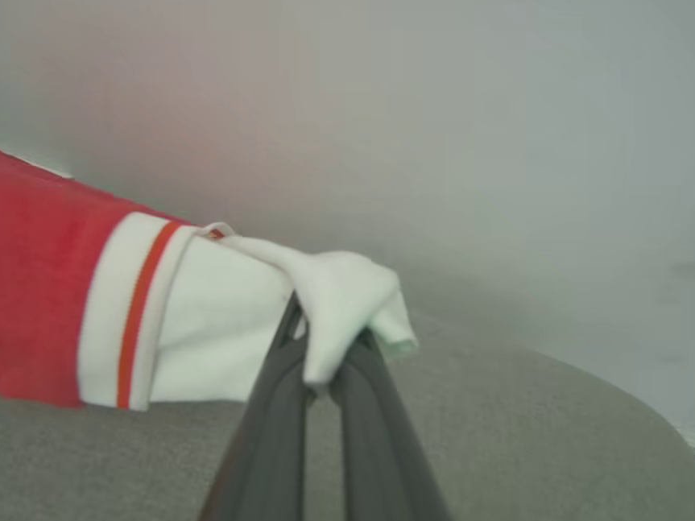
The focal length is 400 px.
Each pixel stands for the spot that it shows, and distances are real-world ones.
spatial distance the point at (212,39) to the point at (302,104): 9 cm
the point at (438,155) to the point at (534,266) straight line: 18 cm
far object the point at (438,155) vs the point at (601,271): the point at (601,271)
